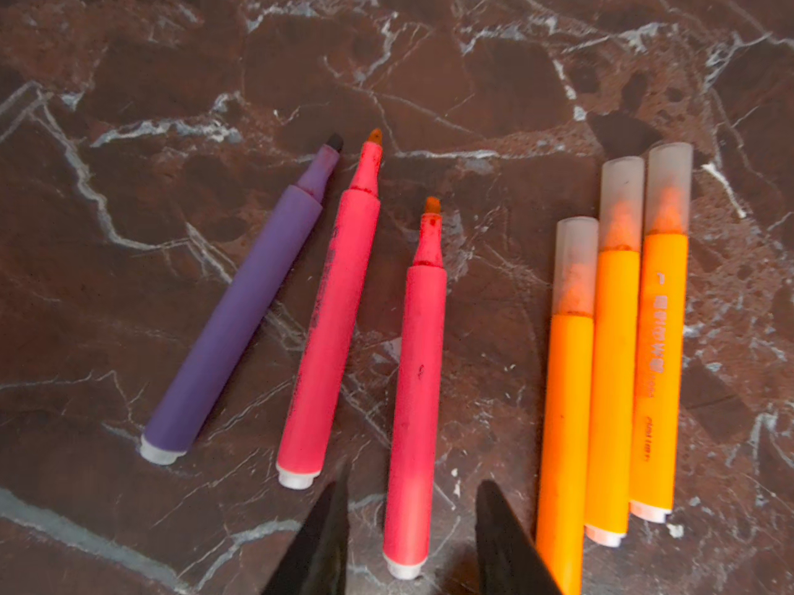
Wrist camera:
Query: If the gripper was sweeping leftward in the camera view to line up with the gripped orange marker pen at (622,174) and stopped now, which describes its error, stopped short or overshot?
Result: overshot
Query: If the image were flipped so that left becomes right, which side of the gripped orange marker pen at (622,174) would the purple pen at (223,341) be on, left or right?
Result: right
Query: Cutting a strip off one side of this photo to lose the cap at (573,300) but keep the purple pen at (223,341), which side should I cut, left or right?
Result: right
Query: If you rotated this photo by 180 degrees, would the gripped orange marker pen at (622,174) be the lower of the two, compared with the purple pen at (223,341)?
Result: yes
